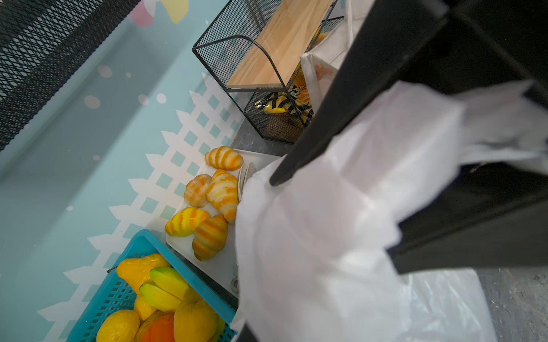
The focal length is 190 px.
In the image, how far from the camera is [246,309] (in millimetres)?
67

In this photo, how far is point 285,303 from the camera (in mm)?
61

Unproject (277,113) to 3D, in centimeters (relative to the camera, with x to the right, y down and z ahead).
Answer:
(0.0, -9.7, 38.3)

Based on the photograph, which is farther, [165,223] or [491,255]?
[165,223]

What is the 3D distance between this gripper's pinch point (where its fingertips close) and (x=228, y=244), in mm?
343

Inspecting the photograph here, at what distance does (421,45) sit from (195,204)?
495mm

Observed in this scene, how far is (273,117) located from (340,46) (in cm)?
20.6

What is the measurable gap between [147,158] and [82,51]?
0.257 metres

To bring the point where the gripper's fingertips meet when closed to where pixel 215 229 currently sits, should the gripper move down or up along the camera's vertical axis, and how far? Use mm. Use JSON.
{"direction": "down", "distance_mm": 74}

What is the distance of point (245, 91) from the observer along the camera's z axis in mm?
367

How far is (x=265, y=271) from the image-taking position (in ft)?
0.228

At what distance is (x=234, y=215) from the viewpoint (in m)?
0.406

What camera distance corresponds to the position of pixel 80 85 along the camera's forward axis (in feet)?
1.097

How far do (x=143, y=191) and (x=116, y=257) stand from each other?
13.8 centimetres

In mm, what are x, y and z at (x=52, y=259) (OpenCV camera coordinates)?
(-395, 156, 336)

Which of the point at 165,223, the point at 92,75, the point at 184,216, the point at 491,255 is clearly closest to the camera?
the point at 491,255

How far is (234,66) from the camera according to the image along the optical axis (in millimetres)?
405

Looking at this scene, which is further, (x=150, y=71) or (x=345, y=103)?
(x=150, y=71)

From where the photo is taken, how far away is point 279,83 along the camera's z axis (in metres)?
0.315

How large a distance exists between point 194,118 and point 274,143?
227 millimetres

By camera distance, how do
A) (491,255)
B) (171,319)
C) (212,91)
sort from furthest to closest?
(212,91), (171,319), (491,255)

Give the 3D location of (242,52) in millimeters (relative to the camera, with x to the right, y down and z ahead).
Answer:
(-76, -231, 418)

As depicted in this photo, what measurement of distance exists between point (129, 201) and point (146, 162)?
0.086 m

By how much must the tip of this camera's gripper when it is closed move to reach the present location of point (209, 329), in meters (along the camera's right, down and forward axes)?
(-0.098, 0.170, 0.181)

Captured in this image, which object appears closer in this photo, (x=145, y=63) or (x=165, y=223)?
(x=145, y=63)

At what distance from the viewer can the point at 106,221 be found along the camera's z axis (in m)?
0.388

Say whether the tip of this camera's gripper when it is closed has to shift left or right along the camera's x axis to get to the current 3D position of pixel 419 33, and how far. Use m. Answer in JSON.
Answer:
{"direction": "right", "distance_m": 0.040}
